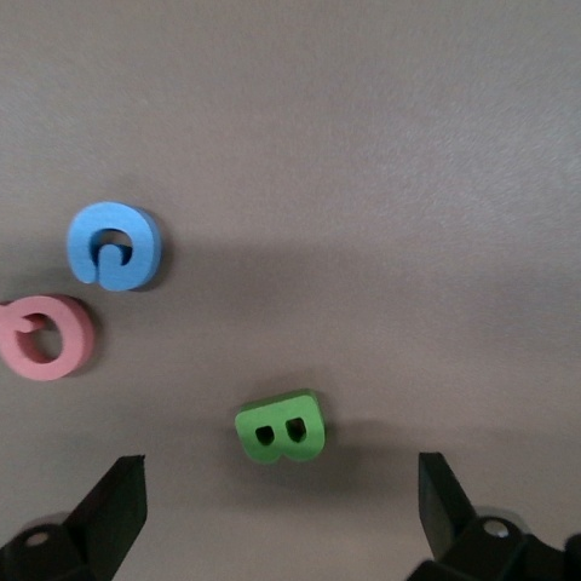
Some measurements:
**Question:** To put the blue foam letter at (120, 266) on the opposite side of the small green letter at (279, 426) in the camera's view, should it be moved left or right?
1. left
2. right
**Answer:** 2. right

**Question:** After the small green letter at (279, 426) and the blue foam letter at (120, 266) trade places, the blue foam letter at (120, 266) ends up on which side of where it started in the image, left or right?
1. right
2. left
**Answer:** 1. right

